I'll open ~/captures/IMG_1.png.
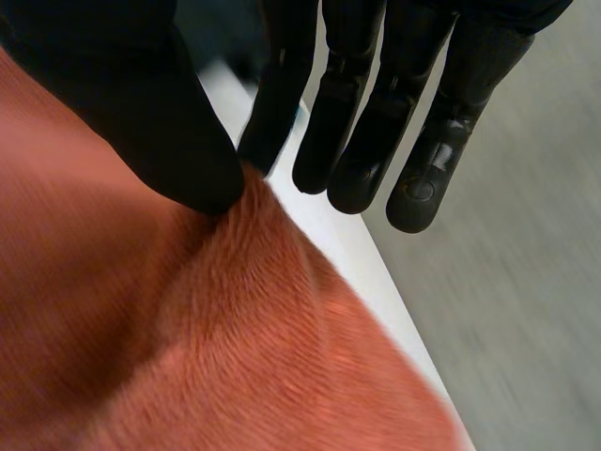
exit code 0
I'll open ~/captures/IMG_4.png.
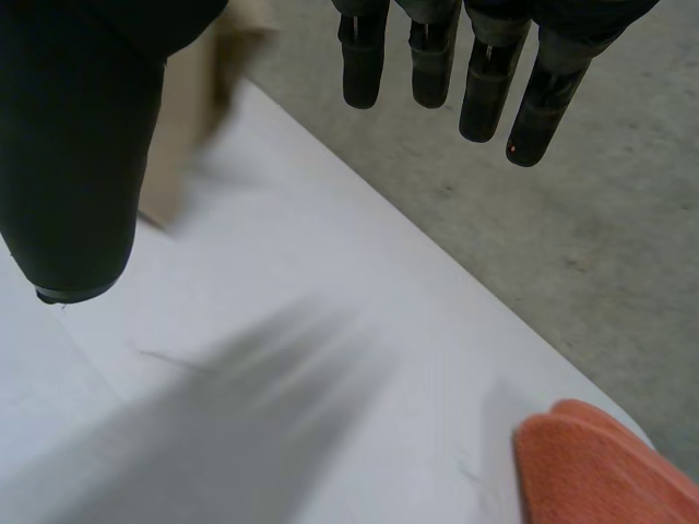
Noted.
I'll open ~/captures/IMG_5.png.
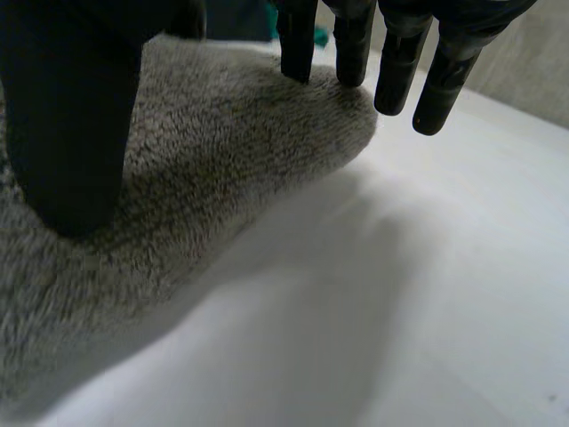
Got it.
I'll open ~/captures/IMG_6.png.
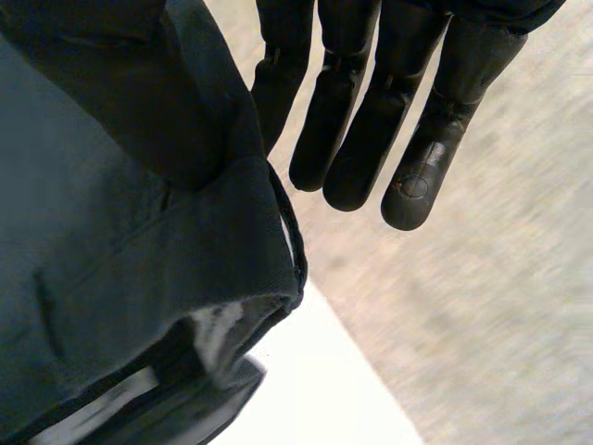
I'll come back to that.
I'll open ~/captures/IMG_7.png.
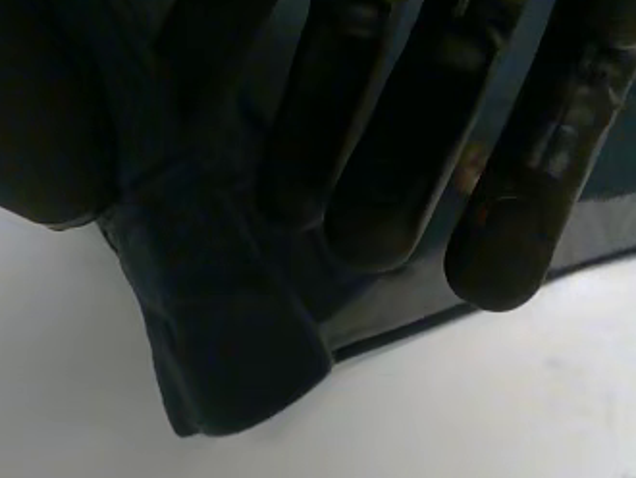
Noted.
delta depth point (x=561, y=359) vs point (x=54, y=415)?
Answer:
Approx. 6.7 cm.
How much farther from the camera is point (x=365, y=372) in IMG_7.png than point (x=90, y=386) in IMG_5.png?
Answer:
11.6 cm.
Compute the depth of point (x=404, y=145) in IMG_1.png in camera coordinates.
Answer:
Approx. 68.6 cm.
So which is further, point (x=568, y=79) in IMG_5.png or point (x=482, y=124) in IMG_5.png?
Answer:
Point (x=568, y=79) in IMG_5.png.
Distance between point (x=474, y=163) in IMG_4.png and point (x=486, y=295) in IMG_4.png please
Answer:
Approx. 19.5 cm.
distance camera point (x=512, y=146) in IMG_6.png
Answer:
Approx. 56.4 cm.
